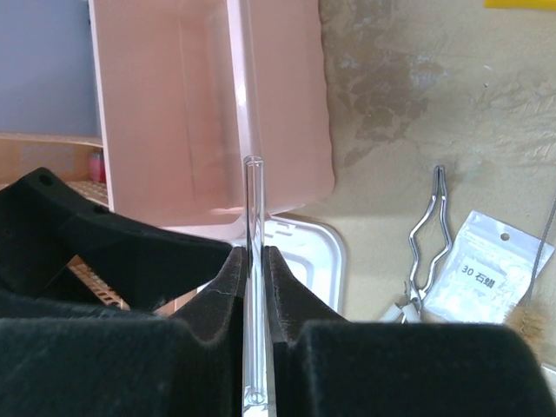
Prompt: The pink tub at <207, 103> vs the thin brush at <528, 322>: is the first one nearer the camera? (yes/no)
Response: no

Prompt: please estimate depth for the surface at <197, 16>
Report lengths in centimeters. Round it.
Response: 46 cm

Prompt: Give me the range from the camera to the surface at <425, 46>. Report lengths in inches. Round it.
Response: 12 in

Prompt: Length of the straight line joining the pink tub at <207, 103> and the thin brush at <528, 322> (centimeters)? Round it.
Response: 40 cm

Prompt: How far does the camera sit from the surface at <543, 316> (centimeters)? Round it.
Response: 28 cm

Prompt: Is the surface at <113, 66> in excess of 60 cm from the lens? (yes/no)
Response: no

